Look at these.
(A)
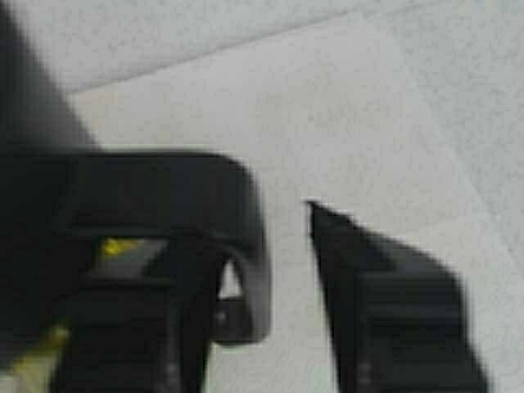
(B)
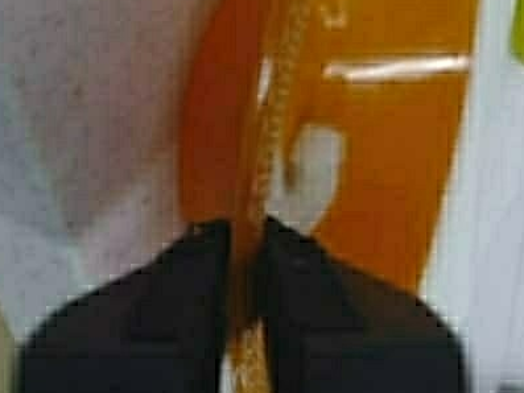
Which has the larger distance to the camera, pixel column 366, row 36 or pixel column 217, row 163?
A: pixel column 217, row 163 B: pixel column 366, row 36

B

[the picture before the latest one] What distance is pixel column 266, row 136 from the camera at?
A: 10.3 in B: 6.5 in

A

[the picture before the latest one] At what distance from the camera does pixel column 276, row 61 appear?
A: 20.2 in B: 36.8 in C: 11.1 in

C

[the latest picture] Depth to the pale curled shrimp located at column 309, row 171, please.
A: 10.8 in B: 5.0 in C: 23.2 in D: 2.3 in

A

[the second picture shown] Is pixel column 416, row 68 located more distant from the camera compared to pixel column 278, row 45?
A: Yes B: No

A

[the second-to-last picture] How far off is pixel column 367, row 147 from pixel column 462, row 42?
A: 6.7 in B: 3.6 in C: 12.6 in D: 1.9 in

B

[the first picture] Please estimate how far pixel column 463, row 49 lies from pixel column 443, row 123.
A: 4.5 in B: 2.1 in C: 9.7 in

B

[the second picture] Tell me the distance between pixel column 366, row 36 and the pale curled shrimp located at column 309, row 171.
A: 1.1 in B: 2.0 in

B

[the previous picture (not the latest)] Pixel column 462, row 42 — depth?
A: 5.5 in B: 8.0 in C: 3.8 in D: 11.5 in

D

